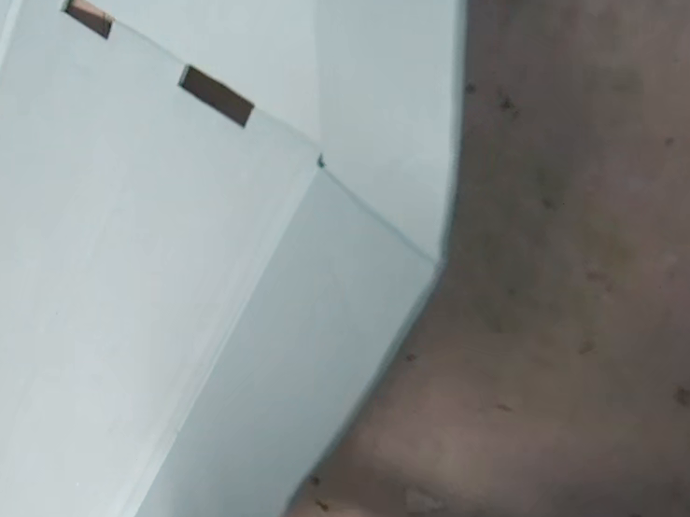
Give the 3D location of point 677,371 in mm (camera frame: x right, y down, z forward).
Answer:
(48, 17, 113)

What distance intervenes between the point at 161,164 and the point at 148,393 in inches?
1.85

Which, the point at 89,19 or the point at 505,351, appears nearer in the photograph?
the point at 505,351

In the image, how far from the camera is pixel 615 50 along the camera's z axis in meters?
0.115

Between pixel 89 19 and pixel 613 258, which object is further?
pixel 89 19

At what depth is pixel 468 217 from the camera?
0.121 m

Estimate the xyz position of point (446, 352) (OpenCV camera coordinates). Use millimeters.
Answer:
(17, 16, 123)

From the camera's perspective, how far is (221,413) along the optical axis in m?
0.126

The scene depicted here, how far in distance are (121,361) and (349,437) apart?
0.052m

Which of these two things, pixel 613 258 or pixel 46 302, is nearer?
pixel 613 258

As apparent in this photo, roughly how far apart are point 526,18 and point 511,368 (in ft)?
0.181

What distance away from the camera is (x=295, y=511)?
0.132m

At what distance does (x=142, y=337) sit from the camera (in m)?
0.134

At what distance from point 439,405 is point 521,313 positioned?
0.021 m

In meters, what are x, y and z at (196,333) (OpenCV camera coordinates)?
(-0.031, 0.015, 0.129)

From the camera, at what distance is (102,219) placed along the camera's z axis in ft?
0.451

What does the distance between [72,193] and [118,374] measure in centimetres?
4.2

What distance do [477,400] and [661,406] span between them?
0.026m

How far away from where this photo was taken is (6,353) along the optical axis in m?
0.150

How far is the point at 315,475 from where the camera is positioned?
5.14 inches

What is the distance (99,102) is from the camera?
13.8 cm
